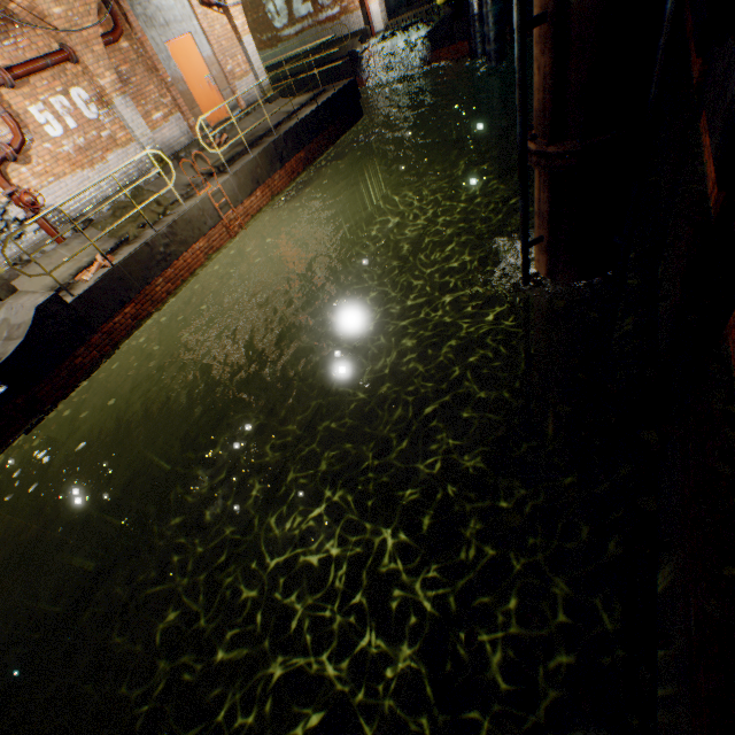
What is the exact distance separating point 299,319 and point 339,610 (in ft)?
27.4

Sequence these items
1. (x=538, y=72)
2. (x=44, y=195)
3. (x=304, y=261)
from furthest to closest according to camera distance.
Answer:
1. (x=304, y=261)
2. (x=44, y=195)
3. (x=538, y=72)

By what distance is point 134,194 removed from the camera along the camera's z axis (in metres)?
9.55

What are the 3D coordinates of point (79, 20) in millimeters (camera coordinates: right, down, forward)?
(-6275, -7577, 8016)

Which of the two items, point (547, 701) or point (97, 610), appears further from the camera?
point (97, 610)

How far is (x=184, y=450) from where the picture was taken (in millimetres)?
9508

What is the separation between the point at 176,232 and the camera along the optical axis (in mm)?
8570

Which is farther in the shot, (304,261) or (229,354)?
(304,261)

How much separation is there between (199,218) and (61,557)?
7.93 meters

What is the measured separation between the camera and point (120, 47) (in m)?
9.14

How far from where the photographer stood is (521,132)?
12.2ft

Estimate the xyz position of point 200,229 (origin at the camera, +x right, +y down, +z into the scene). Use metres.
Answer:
(-4.13, -3.42, 9.08)

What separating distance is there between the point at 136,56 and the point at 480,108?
13.1 m

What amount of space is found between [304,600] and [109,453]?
5.31 metres

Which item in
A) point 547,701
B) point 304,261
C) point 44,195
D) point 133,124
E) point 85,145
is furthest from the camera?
point 304,261

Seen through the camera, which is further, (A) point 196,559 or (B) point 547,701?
(A) point 196,559

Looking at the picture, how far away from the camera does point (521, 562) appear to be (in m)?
6.22

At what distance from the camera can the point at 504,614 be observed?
584 cm

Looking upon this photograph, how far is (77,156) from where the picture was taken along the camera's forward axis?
342 inches

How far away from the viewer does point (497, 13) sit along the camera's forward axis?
1205cm

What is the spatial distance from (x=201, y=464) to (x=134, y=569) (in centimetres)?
252

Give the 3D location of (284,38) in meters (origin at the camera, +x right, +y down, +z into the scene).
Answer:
(-4.51, -17.84, 19.92)

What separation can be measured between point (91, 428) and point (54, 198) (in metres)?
5.40
